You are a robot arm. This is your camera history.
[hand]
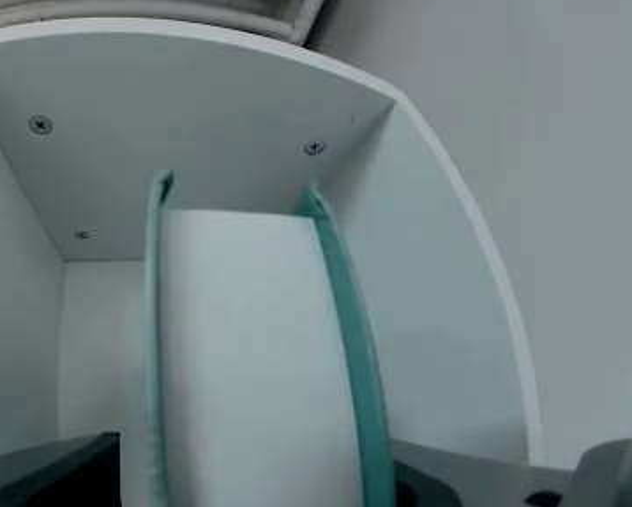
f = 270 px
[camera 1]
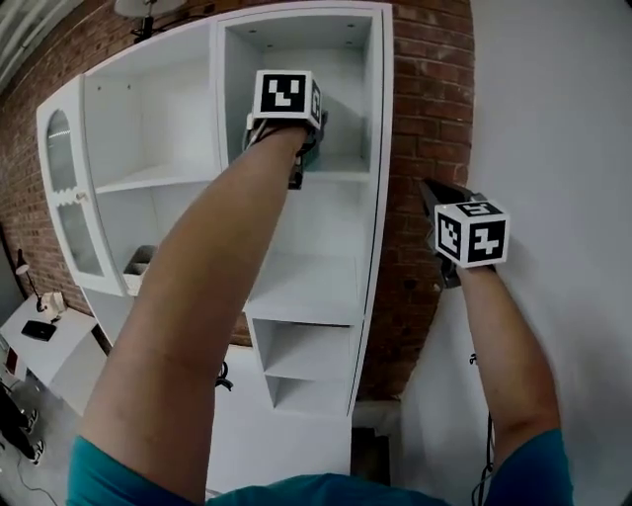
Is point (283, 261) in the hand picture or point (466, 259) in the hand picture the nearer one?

point (283, 261) in the hand picture

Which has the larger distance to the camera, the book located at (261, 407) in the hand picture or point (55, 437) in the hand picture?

point (55, 437) in the hand picture

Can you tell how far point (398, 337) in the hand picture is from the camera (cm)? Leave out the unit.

17.2

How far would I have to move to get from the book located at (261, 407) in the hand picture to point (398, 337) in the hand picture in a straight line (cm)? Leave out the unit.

13.4

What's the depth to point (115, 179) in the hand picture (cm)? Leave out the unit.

14.5

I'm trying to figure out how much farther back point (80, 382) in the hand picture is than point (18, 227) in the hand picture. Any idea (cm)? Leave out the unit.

5.1

